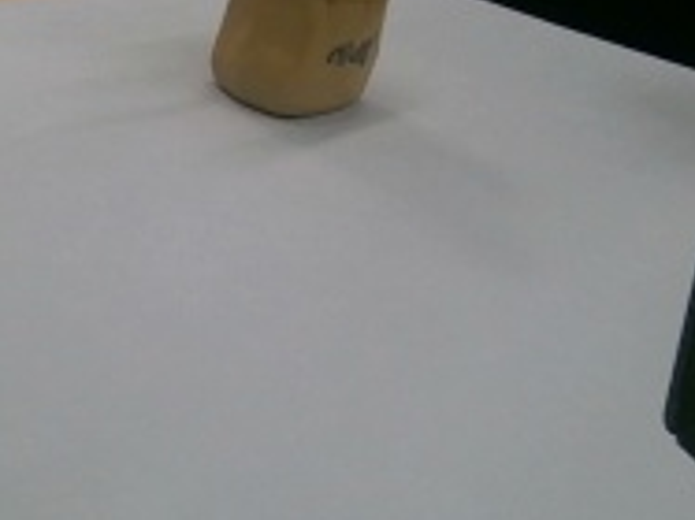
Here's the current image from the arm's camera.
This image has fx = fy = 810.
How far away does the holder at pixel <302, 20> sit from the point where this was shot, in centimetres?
It's 37.2 centimetres away.

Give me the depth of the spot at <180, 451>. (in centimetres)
20.1 centimetres or so.

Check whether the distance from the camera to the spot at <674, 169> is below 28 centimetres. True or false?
False

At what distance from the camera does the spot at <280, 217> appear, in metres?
The camera is 0.314 metres from the spot at <280, 217>.

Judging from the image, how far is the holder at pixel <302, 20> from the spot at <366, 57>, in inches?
roughly 1.8 inches

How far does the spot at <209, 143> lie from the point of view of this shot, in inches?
It's about 13.9 inches away.

